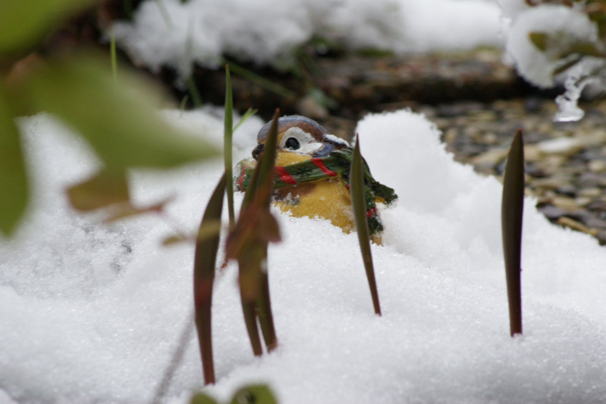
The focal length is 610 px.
Okay, and how long is the green scarf with red stripe at x=323, y=173?
9.3 cm
How much distance separates the camera from the green scarf with red stripe at x=323, y=173?
35.0 cm
